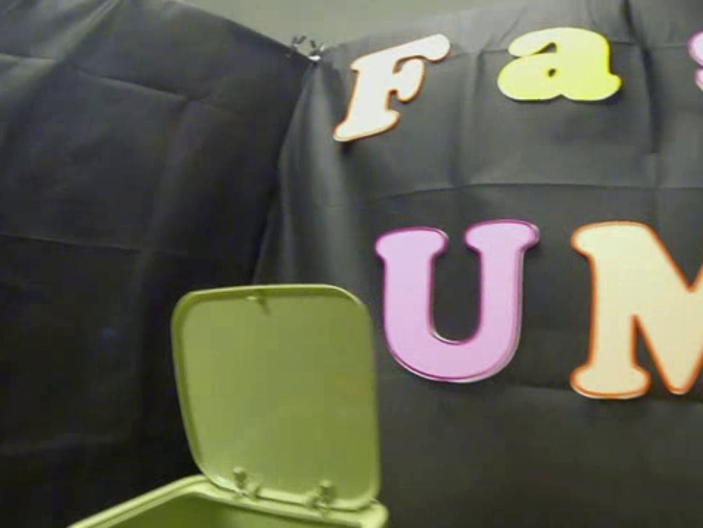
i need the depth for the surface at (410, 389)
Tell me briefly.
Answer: The surface at (410, 389) sits about 723 millimeters away.
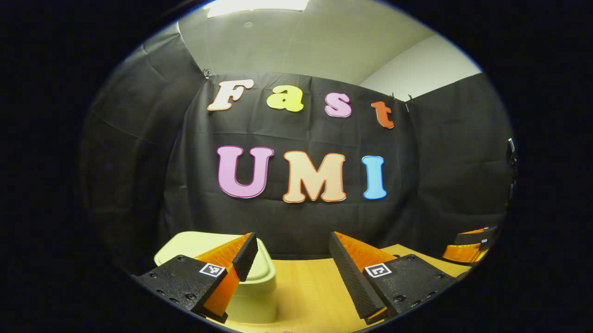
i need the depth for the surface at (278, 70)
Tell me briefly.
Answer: The surface at (278, 70) sits about 1598 millimeters away.
